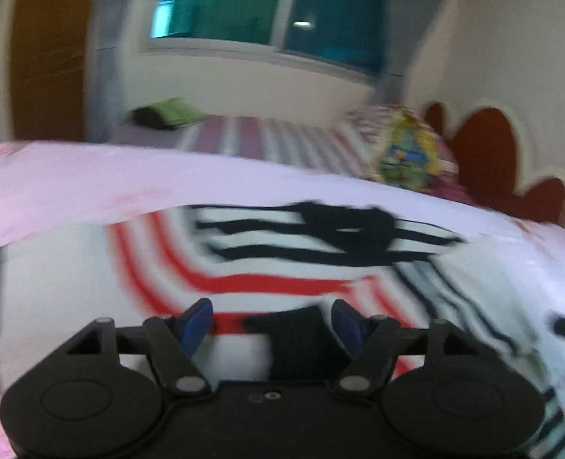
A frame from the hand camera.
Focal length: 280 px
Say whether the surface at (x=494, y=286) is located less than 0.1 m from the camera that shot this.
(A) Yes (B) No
B
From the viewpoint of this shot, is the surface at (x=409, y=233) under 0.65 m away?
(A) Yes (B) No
A
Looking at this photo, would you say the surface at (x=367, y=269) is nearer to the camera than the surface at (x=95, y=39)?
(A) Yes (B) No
A
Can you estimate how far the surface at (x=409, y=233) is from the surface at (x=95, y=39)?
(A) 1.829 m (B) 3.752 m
A
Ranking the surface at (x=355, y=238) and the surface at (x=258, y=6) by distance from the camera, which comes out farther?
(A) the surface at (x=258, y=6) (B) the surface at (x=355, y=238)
A
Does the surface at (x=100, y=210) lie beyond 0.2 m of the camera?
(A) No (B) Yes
B
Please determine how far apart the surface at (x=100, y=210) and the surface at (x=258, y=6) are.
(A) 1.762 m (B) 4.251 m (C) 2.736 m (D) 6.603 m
A
